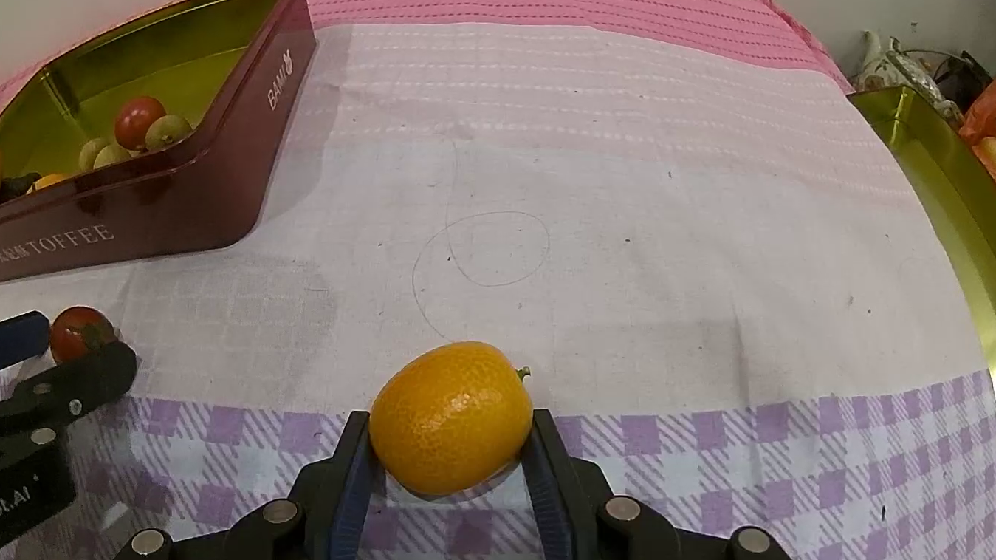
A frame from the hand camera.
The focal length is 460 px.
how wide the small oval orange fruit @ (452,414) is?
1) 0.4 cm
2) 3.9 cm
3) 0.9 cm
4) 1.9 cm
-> 2) 3.9 cm
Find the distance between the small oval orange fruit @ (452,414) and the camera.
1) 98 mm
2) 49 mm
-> 1) 98 mm
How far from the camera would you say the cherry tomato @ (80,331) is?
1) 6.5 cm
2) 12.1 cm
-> 2) 12.1 cm
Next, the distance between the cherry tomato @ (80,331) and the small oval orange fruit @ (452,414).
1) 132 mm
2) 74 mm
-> 1) 132 mm
